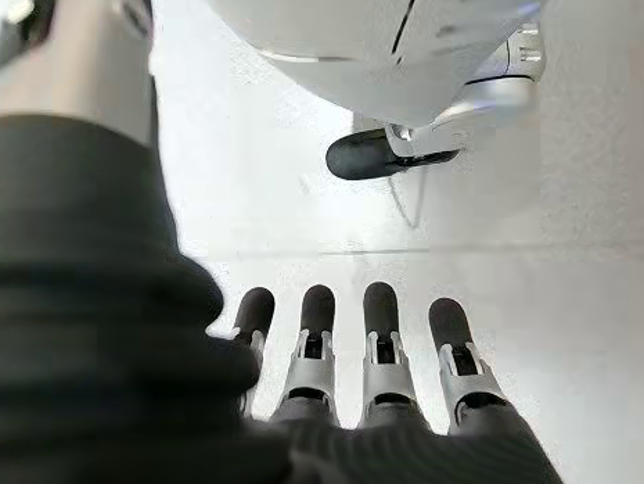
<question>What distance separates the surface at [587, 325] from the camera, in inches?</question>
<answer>About 15.5 inches.</answer>
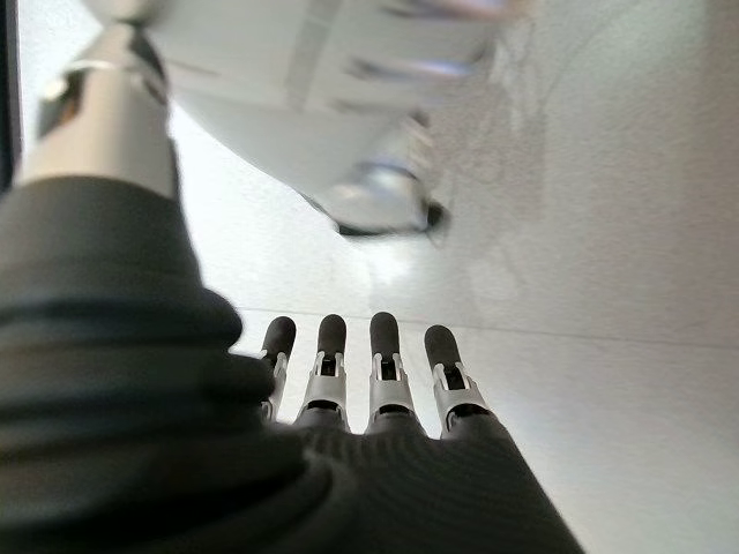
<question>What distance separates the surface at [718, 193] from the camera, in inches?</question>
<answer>About 15.0 inches.</answer>
